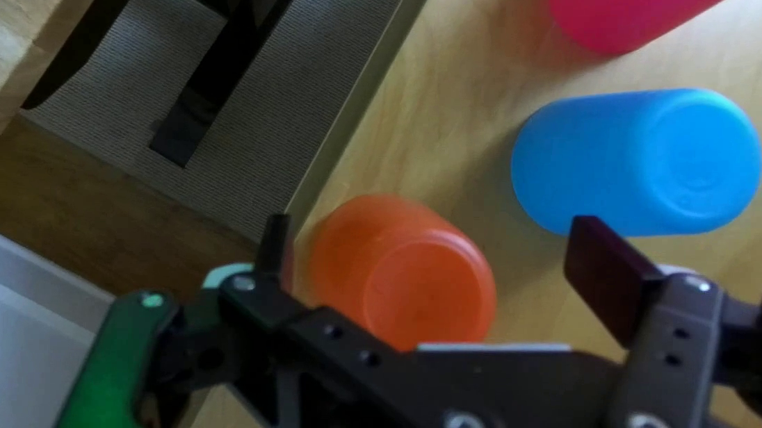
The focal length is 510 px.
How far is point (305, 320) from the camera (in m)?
0.09
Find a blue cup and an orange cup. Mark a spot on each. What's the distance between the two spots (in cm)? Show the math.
Blue cup: pixel (634, 161), depth ≈ 19.3 cm
Orange cup: pixel (428, 290), depth ≈ 18.1 cm
Gap across the image ≈ 9.2 cm
Depth gap = 19.3 − 18.1 = 1.2 cm
Distance = √(gap across the image² + depth gap²) = √(9.2² + 1.2²) = 9.3 cm
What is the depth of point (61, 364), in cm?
76.3
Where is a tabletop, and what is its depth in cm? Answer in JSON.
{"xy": [439, 128], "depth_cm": 27.0}
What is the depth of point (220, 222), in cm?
102.1
